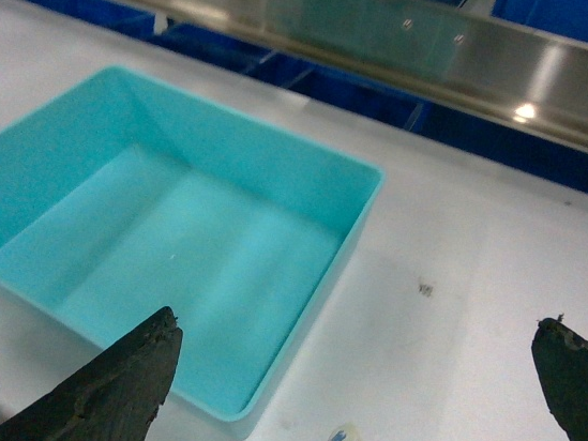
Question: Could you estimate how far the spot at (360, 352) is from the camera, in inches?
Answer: It's 14.5in away.

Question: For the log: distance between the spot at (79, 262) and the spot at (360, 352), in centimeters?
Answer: They're about 27.7cm apart.

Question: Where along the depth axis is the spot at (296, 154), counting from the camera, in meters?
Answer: It's about 0.413m away.

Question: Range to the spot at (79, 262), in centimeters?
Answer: It's 41.8cm away.

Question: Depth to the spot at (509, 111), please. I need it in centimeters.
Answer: The spot at (509, 111) sits about 47.3cm away.

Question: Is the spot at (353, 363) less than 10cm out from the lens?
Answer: No

